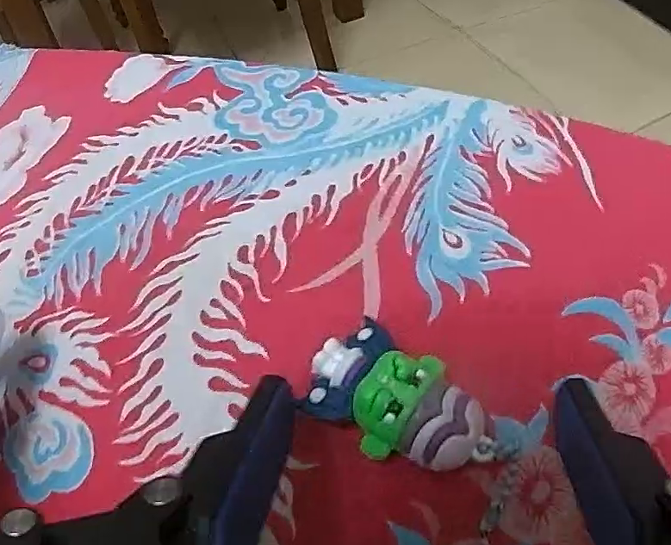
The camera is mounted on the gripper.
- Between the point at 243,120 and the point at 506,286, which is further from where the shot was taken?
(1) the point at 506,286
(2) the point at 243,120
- (2) the point at 243,120
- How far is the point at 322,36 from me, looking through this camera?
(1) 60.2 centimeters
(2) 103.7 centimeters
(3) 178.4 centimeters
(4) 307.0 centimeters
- (2) 103.7 centimeters
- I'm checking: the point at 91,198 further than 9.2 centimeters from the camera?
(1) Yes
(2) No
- (1) Yes
